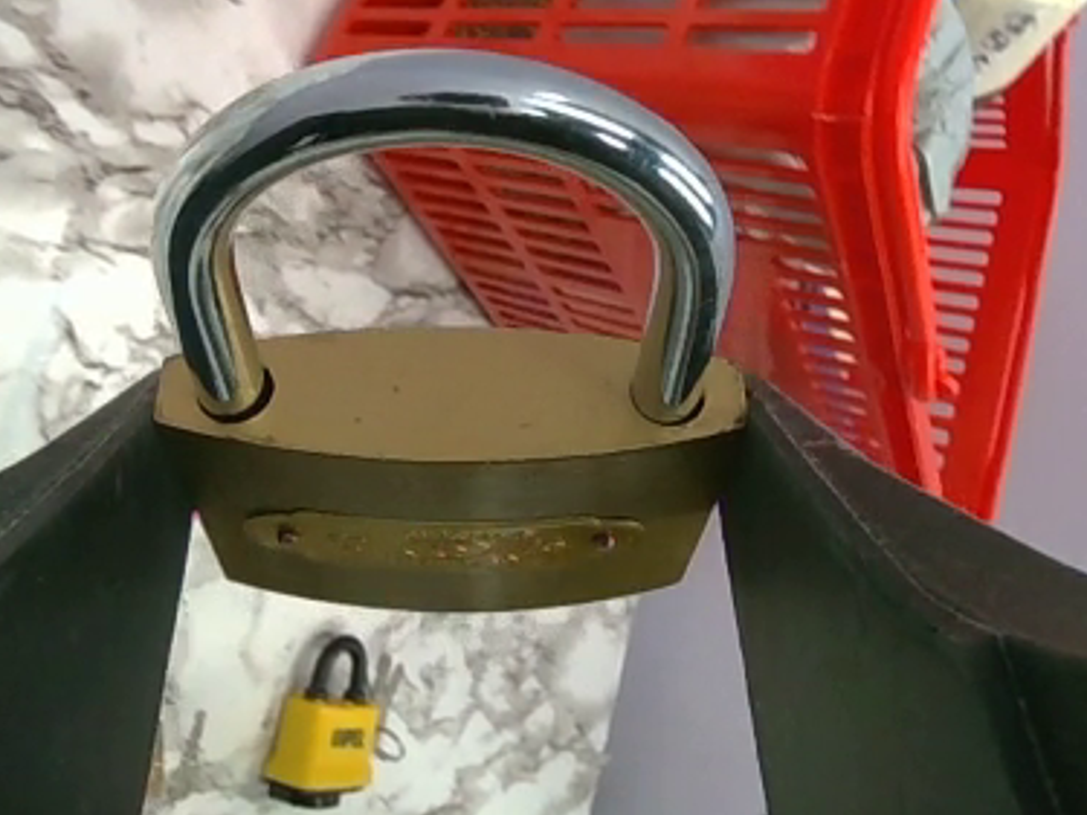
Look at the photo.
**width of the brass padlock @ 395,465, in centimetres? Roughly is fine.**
6 centimetres

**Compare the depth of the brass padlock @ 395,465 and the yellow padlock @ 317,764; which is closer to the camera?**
the brass padlock

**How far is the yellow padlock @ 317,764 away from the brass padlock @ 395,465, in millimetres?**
405 millimetres

